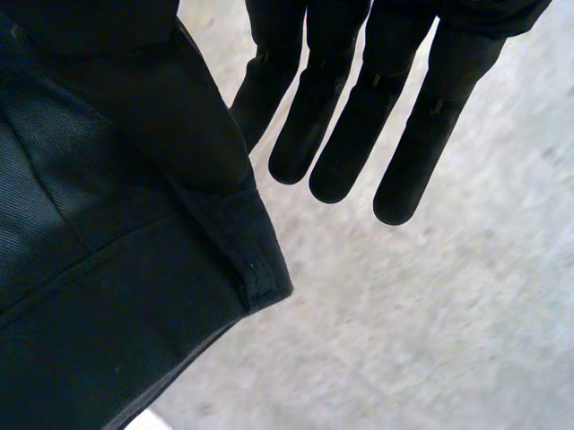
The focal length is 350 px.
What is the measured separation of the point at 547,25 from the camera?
60.4cm

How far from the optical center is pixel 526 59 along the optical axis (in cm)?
61.5

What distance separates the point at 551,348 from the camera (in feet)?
1.99

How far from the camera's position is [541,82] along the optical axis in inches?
24.33

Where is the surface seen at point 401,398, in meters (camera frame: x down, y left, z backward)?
(0.339, -0.214, -0.638)

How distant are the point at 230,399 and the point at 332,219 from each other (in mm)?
405

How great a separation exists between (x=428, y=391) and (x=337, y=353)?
0.17 metres

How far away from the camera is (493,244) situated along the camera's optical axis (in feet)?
2.13

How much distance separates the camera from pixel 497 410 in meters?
0.61

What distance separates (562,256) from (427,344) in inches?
11.22

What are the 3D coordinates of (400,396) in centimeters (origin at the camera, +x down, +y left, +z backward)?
(33.6, -21.2, -63.8)

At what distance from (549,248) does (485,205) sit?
0.425ft

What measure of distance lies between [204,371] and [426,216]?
53.1 centimetres

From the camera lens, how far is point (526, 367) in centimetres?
61.0

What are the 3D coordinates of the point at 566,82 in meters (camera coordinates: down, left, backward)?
(-0.226, -0.494, -0.612)

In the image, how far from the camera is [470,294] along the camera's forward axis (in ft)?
2.12

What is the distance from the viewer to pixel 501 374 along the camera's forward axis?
616 mm

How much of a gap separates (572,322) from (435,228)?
27.3 centimetres
